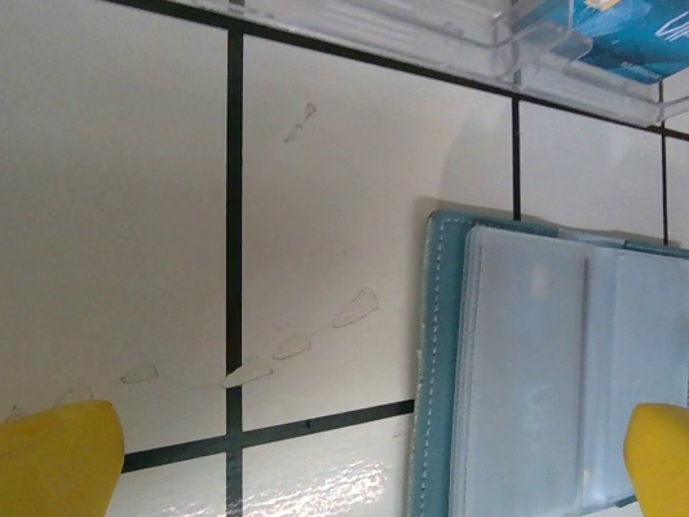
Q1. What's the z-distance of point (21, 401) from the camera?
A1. Approx. 10.1 centimetres

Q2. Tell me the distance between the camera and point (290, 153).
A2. Approx. 13.0 centimetres

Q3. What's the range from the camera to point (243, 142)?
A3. Approx. 12.4 centimetres

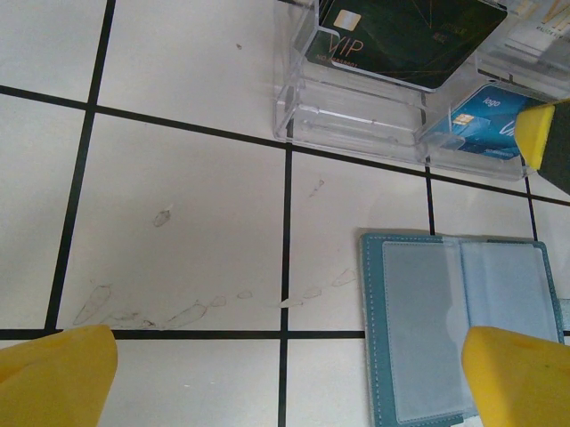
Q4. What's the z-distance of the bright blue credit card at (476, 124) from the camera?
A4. Approx. 21.6 centimetres

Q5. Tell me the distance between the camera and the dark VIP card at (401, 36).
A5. Approx. 17.3 centimetres

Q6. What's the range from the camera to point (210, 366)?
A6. Approx. 15.6 centimetres

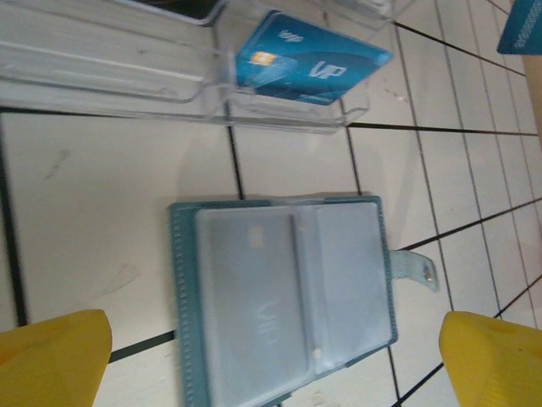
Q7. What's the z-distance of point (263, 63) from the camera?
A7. Approx. 16.2 centimetres

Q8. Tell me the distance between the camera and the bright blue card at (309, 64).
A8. Approx. 17.2 centimetres

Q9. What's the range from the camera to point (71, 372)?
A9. Approx. 7.8 centimetres

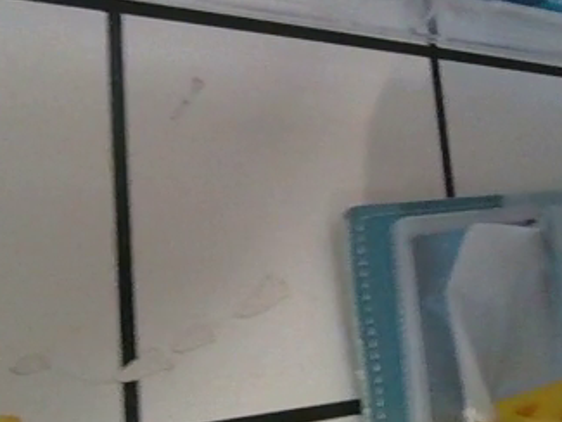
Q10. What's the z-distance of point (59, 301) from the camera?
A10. Approx. 14.3 centimetres

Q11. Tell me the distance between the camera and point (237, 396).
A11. Approx. 15.9 centimetres

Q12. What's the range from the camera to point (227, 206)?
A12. Approx. 16.6 centimetres

